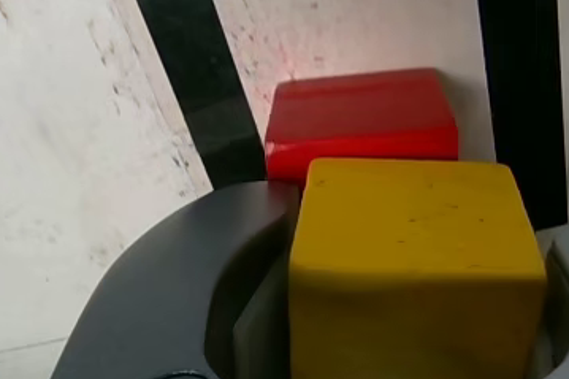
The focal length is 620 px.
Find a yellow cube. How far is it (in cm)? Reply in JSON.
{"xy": [416, 290], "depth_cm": 9.6}
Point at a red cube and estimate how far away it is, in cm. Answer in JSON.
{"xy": [360, 124], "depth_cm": 13.3}
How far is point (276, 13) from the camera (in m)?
0.150
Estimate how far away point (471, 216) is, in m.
0.106
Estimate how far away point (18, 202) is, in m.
0.186
